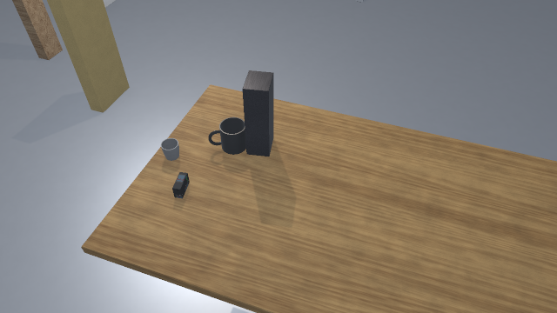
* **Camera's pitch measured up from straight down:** 45°
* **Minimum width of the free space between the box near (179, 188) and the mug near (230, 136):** 5.3 inches
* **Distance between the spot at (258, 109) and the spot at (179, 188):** 11.8 inches
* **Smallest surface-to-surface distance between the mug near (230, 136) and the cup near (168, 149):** 3.4 inches
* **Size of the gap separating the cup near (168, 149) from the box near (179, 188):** 3.3 inches
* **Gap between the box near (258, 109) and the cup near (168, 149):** 7.8 inches
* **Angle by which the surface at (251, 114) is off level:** 90°
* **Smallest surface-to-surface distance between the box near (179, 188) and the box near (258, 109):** 7.5 inches
